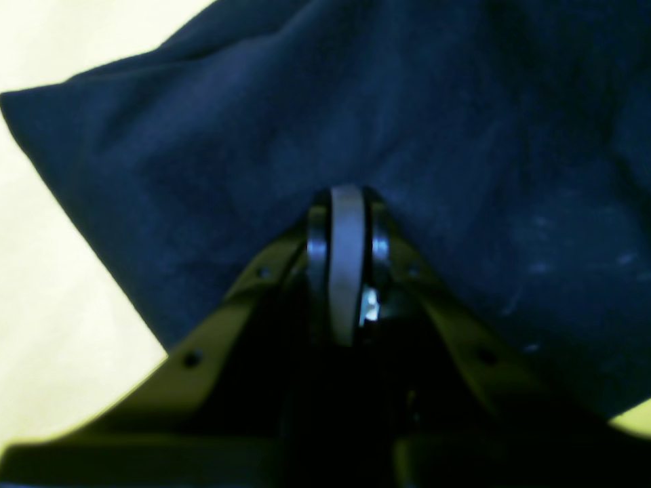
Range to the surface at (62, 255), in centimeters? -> About 10.7 cm
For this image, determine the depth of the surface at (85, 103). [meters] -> About 0.110 m
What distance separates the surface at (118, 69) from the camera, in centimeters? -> About 11.4 cm
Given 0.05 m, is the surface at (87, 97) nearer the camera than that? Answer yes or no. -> No
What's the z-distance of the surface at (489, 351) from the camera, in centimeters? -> About 6.4 cm
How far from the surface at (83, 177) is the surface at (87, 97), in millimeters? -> About 24 mm
